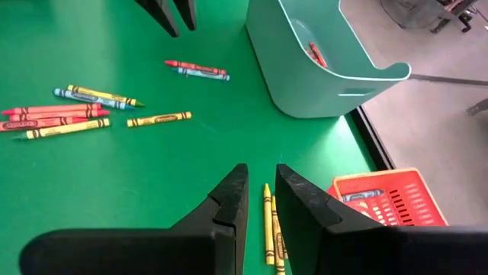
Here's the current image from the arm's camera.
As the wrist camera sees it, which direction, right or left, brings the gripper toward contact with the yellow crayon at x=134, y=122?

left

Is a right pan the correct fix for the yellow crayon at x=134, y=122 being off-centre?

no

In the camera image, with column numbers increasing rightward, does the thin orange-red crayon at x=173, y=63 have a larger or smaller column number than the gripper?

smaller

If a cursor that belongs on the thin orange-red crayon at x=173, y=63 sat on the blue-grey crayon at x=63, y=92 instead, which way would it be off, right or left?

left

